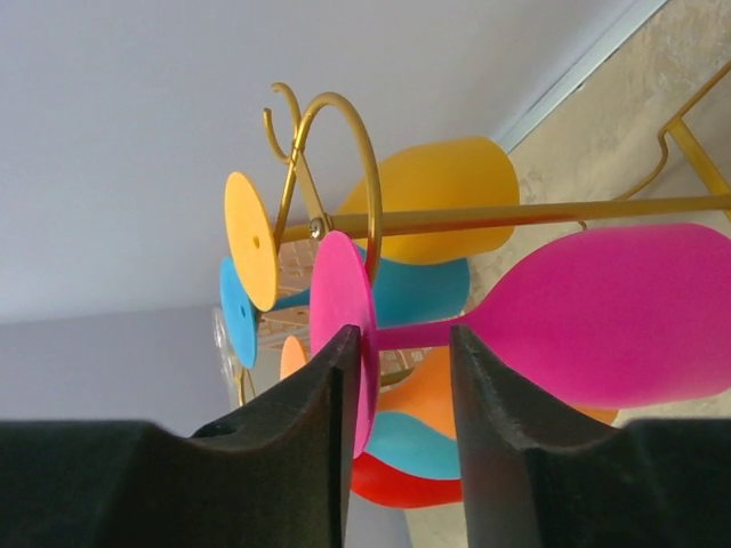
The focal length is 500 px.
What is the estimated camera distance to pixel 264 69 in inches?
16.49

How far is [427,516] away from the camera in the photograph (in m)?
0.857

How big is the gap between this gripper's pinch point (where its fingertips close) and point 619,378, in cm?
8.6

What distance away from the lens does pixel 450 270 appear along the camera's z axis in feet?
1.173

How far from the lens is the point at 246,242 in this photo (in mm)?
281

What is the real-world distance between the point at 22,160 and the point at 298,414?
51.0cm

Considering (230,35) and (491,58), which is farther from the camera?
(491,58)

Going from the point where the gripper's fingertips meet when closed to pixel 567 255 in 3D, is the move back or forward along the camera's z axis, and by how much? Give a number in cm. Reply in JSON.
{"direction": "forward", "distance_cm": 3.4}

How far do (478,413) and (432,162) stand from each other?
0.234 metres

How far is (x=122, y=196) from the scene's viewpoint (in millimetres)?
566

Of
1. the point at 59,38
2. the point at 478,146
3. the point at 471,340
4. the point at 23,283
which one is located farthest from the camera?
the point at 23,283

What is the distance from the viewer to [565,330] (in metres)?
0.169

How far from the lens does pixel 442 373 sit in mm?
247

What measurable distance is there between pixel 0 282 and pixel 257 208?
638mm

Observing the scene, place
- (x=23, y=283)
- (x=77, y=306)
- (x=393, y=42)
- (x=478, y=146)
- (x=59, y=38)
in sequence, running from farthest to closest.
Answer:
(x=77, y=306)
(x=23, y=283)
(x=393, y=42)
(x=59, y=38)
(x=478, y=146)

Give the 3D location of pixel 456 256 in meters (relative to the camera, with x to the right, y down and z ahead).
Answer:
(0.059, -0.011, 0.317)

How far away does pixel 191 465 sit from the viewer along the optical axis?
0.130 feet

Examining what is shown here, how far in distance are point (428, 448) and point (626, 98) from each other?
1.156 feet

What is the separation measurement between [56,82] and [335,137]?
0.797ft

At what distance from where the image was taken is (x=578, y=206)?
0.808ft

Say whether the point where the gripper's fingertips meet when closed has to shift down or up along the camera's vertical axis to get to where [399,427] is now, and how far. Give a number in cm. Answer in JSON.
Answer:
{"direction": "down", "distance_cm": 7.8}

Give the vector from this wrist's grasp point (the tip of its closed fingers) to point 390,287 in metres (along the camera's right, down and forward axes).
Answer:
(0.005, -0.009, 0.194)

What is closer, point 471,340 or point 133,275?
point 471,340

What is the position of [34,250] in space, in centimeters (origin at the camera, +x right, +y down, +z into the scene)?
(-40.4, -2.8, 64.3)

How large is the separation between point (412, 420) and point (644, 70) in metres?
0.356

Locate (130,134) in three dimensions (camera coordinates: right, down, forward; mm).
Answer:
(-211, -127, 470)
